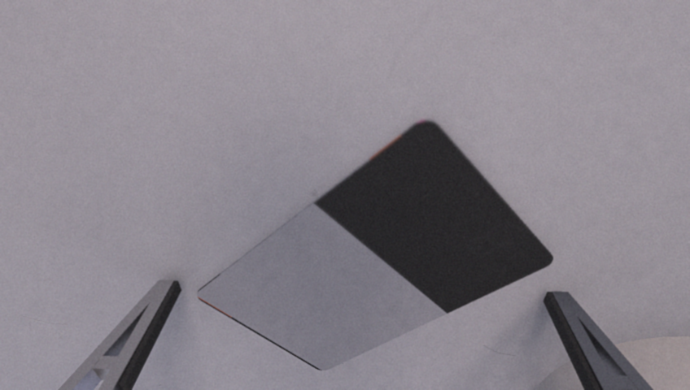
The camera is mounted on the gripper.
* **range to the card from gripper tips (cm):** 1.5
